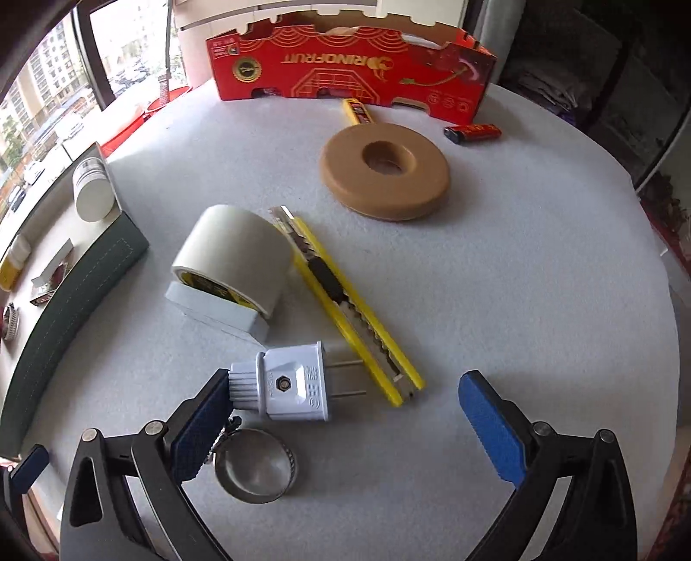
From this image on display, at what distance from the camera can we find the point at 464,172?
17.8 centimetres

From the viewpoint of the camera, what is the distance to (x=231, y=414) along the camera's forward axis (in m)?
0.105

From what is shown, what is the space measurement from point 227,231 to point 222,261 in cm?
1.2

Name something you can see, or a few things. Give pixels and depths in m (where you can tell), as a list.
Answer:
- tan disc [385,173]
- white plug [285,384]: 0.096 m
- steel hose clamp [255,466]: 0.094 m
- red carton [354,69]: 0.184 m
- yellow utility knife [346,307]: 0.124 m
- lighter [473,132]: 0.193 m

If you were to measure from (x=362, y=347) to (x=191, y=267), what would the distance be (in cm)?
7.7

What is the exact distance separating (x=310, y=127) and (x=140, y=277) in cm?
17.8

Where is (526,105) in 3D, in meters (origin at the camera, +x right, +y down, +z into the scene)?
(0.289, -0.309, 0.276)

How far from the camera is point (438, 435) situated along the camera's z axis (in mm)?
105

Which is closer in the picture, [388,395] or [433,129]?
[388,395]

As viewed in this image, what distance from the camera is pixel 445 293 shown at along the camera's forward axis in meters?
0.134

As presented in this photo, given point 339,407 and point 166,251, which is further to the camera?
point 166,251

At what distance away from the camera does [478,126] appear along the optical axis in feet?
0.661

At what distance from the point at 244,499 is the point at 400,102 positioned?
32.4cm

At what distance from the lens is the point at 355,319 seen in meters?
0.125

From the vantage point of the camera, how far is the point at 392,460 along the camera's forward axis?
0.328 ft

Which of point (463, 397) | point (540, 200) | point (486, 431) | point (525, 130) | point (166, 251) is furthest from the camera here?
point (525, 130)

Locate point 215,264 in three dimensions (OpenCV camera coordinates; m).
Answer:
(-0.046, -0.011, 0.084)

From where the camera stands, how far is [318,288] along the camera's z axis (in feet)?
0.413
